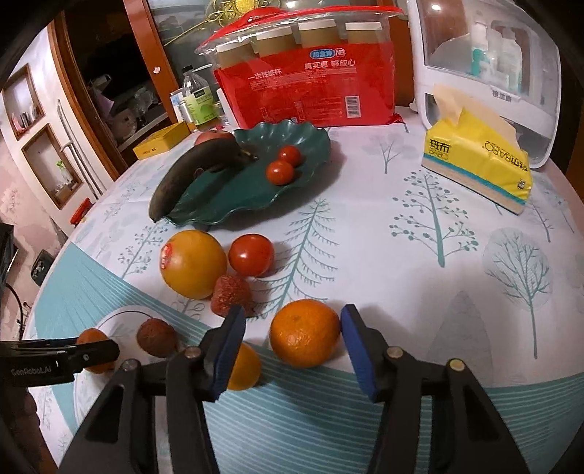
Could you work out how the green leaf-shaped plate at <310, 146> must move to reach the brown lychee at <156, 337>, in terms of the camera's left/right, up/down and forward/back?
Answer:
Left by 122 mm, down by 203 mm and back by 143 mm.
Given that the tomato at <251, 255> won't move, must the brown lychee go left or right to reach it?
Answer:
Right.
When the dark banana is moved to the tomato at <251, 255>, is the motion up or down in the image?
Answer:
Down.
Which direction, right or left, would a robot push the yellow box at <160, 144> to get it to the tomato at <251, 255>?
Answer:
Right.
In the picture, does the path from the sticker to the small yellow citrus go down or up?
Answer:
Down.
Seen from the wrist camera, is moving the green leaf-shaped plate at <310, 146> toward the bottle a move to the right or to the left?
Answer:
Left.
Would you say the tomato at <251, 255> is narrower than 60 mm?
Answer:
Yep.
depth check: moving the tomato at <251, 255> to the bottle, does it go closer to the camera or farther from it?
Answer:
Farther.
